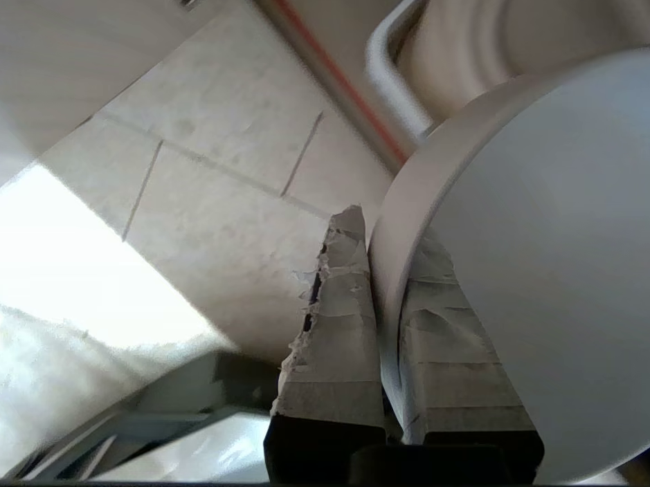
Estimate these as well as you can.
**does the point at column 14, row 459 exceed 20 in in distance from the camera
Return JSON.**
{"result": true}

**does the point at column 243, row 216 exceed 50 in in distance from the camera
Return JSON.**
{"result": false}

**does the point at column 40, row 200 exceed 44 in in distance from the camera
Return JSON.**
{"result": false}

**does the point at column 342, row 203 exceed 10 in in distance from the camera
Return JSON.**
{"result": true}

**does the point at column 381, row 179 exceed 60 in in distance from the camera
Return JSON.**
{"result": false}

